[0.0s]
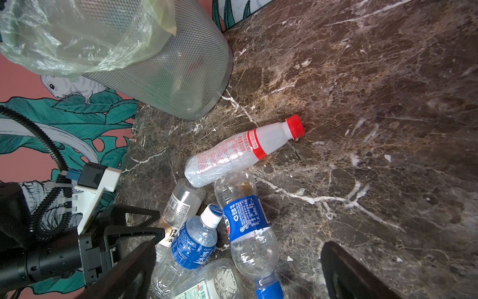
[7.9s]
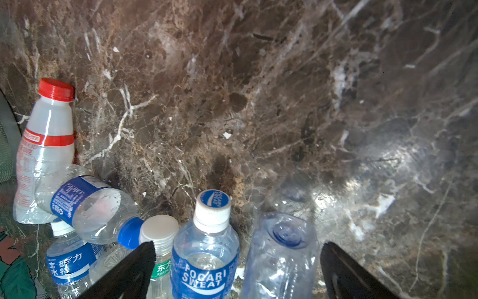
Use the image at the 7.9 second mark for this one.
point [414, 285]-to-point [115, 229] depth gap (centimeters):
6.3
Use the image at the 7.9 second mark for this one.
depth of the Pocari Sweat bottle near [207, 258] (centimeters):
13.6
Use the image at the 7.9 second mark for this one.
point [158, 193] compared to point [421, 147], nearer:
point [421, 147]
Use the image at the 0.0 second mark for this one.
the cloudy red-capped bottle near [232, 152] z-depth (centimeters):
25.5
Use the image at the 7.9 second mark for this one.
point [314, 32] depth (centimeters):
11.6
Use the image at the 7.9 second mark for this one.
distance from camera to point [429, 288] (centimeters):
12.7
